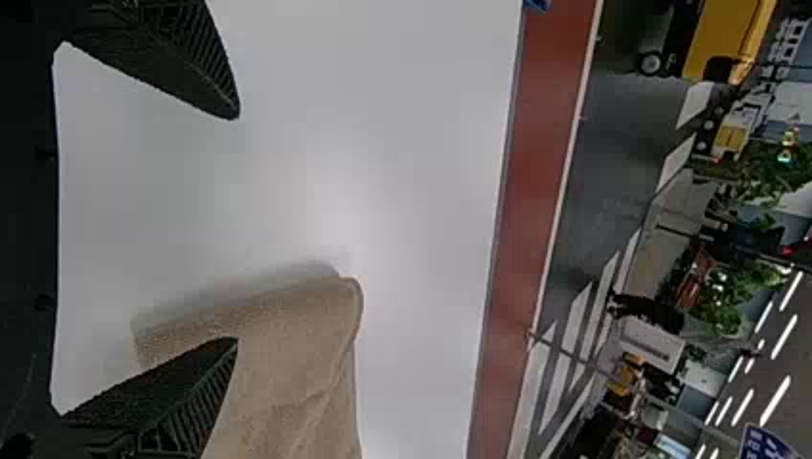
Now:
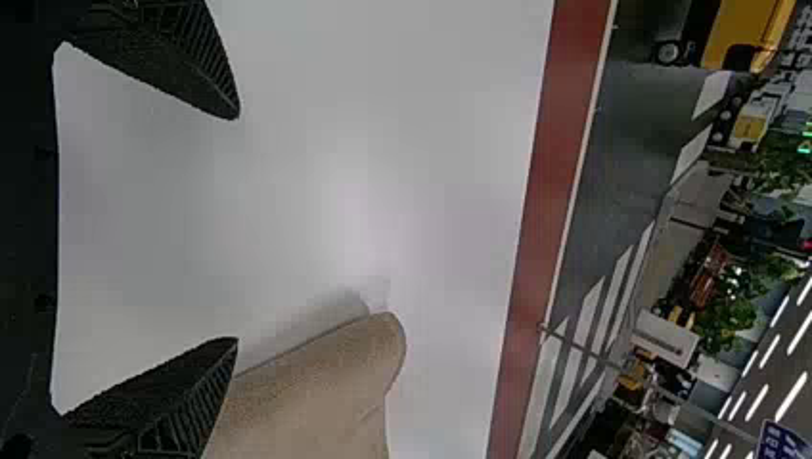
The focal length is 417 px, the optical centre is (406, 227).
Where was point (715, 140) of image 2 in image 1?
[699, 149]
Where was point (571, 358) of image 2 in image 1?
[559, 364]
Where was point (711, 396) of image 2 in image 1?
[699, 402]
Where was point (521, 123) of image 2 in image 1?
[491, 128]
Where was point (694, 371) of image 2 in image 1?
[681, 377]
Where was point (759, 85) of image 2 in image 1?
[740, 96]
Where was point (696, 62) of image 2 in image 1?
[677, 73]
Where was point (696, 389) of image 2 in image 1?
[684, 394]
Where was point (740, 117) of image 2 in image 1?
[722, 127]
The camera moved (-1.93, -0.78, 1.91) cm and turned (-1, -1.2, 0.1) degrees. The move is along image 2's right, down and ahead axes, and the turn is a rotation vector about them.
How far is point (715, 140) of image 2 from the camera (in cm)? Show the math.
In image 1: (699, 149)
Lens distortion: small
With the camera's turn undone = (699, 149) rotated by (1, 1.2, -0.1) degrees = (713, 140)
Parallax in x = 713 - 715 = -2 px, too small to triangulate
Depth by eye ~ 691.2 cm
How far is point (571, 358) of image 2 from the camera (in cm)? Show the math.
In image 1: (559, 364)
Lens distortion: small
With the camera's turn undone = (559, 364) rotated by (1, 1.2, -0.1) degrees = (568, 357)
Parallax in x = 568 - 571 = -3 px, too small to triangulate
Depth by eye ~ 473.1 cm
